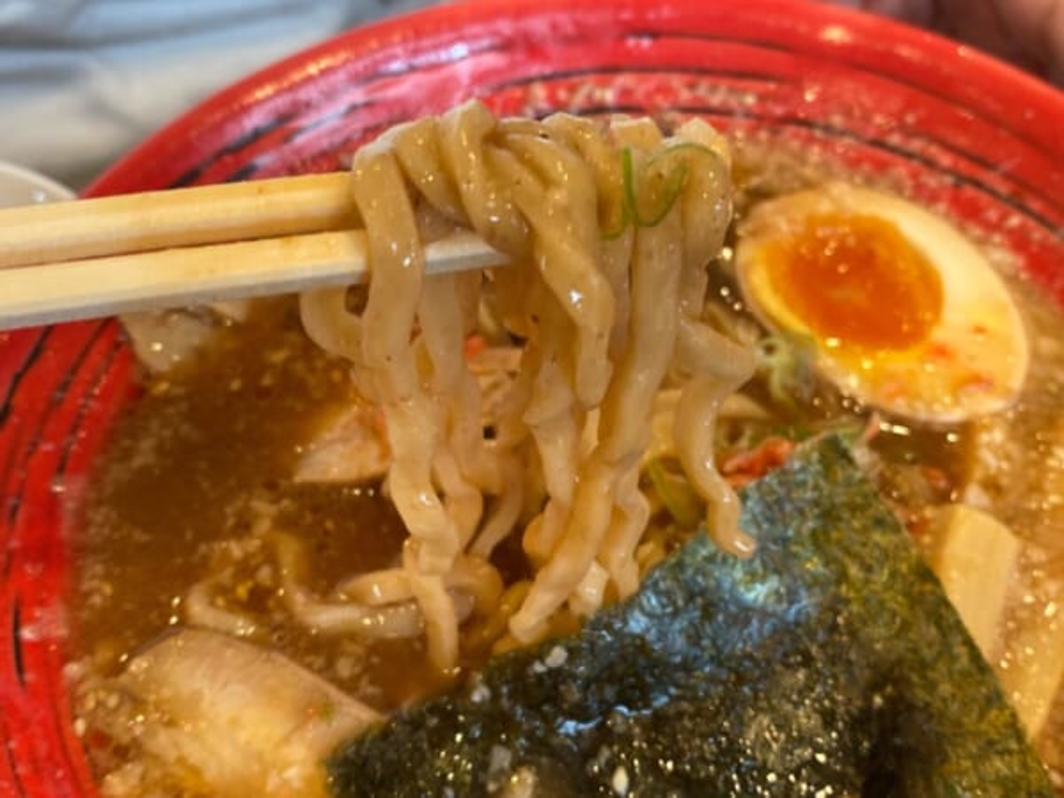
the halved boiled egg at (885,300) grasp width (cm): 3
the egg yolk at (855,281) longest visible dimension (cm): 3
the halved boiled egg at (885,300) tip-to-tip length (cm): 6
